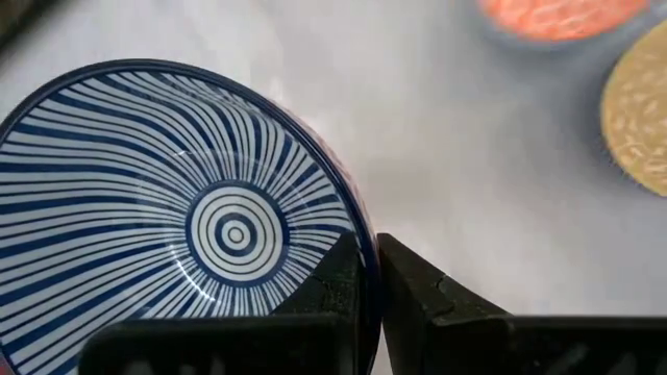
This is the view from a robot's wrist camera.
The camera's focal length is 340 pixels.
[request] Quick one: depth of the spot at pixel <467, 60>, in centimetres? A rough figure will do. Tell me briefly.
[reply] The spot at pixel <467, 60> sits 28 cm from the camera.
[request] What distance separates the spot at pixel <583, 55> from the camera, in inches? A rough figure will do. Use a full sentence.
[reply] The distance between the lens and the spot at pixel <583, 55> is 10 in.
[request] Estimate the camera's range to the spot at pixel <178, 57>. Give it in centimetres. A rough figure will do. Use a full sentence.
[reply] From where the picture was taken, the spot at pixel <178, 57> is about 35 cm away.
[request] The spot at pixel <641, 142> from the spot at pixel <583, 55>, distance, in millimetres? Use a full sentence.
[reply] The spot at pixel <641, 142> and the spot at pixel <583, 55> sit about 77 mm from each other.
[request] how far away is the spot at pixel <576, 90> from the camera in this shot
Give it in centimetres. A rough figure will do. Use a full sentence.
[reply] The spot at pixel <576, 90> lies at roughly 26 cm from the camera.
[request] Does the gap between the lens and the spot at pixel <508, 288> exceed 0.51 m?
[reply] Nope.
